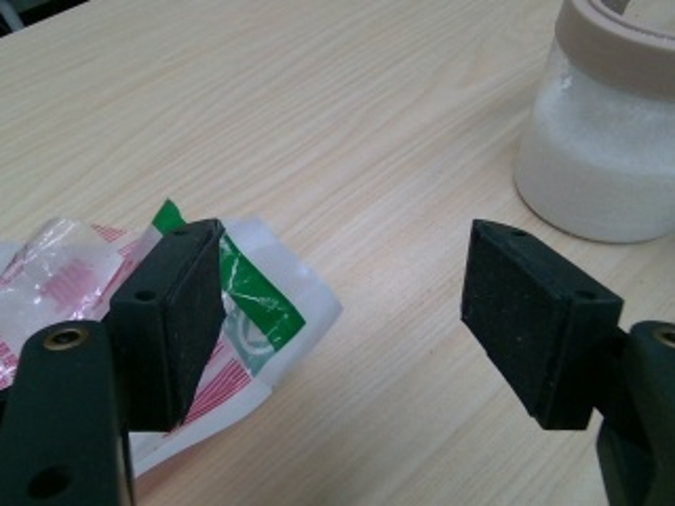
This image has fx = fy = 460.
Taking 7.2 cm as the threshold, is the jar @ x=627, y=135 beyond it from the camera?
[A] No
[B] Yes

[B] Yes

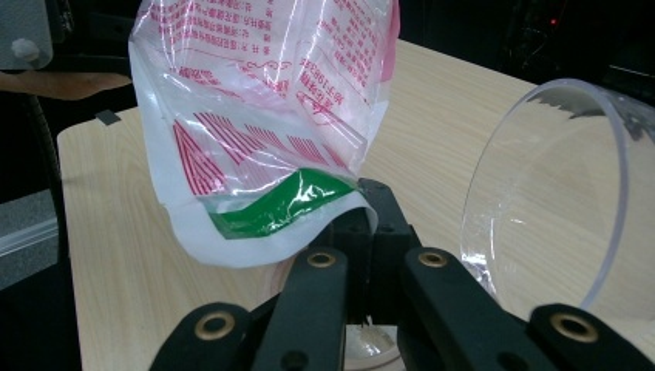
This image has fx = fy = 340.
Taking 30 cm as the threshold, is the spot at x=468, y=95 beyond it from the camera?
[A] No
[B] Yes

[B] Yes

